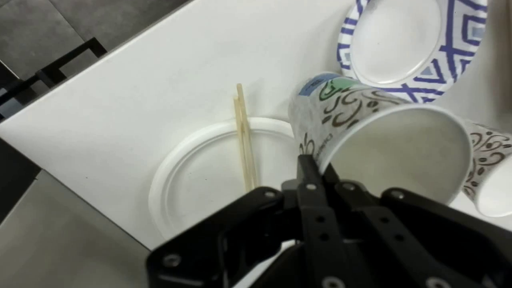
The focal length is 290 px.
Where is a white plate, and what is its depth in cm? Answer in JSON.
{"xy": [409, 40], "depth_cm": 31.1}
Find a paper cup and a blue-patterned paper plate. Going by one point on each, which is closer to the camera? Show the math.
Paper cup: at (488, 190), depth ≈ 28.5 cm
Blue-patterned paper plate: at (422, 86), depth ≈ 31.9 cm
Compare the depths: 28.5 < 31.9
Answer: paper cup
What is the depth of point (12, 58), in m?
1.108
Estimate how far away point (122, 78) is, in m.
0.281
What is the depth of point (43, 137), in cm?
30.0
